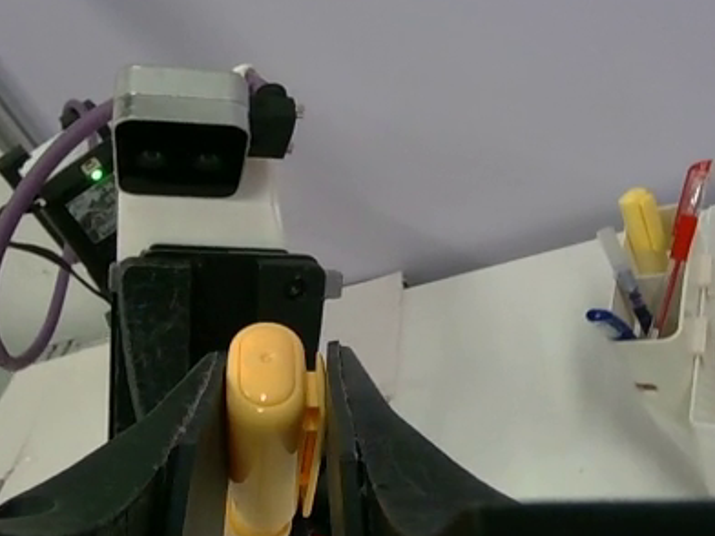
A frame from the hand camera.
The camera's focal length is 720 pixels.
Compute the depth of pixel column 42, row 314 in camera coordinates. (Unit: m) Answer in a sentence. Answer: It's roughly 0.966 m from the lens.
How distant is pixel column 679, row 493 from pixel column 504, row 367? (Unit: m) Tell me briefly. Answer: Best guess: 0.185 m.
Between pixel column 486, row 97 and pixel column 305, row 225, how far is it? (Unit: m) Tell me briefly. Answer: approx 0.236 m
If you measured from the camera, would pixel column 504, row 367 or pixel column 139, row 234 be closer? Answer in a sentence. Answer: That's pixel column 139, row 234.
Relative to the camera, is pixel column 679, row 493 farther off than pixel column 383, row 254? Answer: No
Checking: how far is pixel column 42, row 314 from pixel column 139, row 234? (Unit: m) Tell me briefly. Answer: 0.815 m or so.
